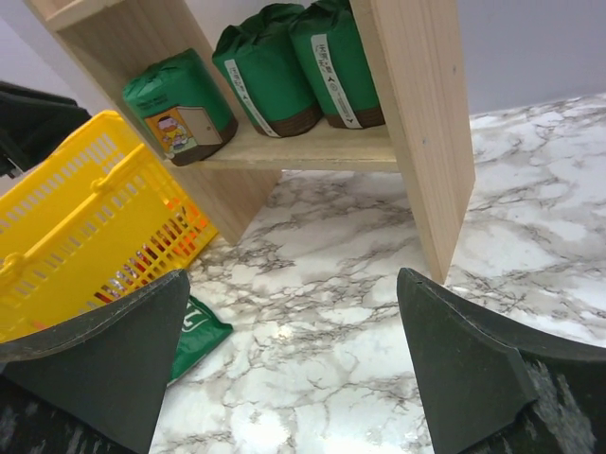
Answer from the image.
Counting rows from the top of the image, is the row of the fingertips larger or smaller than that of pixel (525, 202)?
larger
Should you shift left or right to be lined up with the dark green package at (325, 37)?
right
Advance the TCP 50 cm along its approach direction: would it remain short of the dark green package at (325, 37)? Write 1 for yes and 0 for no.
0
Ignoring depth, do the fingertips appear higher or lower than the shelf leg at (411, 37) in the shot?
lower
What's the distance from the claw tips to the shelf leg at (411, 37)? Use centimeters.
25.7
